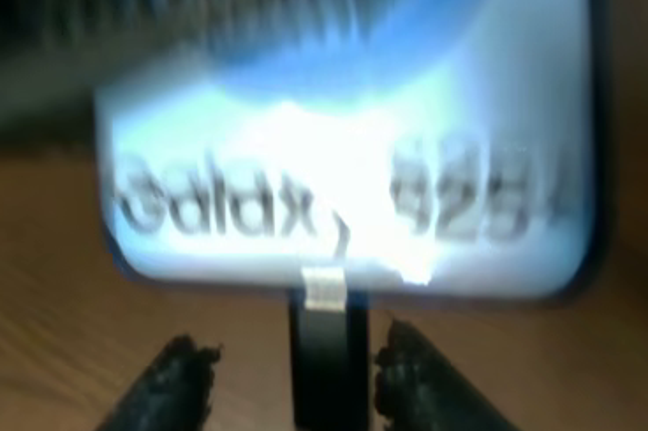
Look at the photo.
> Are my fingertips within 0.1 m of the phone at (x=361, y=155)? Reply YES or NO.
YES.
